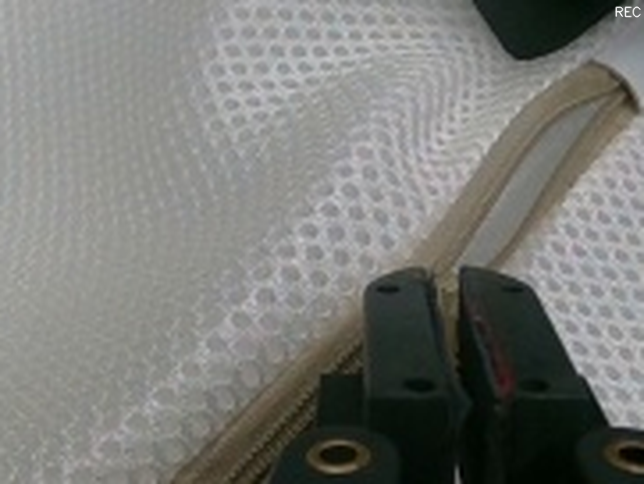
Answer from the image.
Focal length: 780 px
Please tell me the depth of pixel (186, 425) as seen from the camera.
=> ~10.6 centimeters.
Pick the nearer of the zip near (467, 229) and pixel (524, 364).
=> Pixel (524, 364).
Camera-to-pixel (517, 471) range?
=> ~7.3 centimeters.
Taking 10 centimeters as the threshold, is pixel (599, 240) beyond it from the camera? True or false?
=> True.
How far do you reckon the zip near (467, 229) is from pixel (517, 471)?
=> ~7.1 centimeters.
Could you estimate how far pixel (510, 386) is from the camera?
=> ~7.6 centimeters.
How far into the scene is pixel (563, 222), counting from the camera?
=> ~14.4 centimeters.
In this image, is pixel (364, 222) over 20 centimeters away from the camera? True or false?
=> False.
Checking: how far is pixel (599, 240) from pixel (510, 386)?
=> ~7.8 centimeters.
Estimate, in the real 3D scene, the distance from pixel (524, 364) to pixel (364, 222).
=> ~5.3 centimeters.
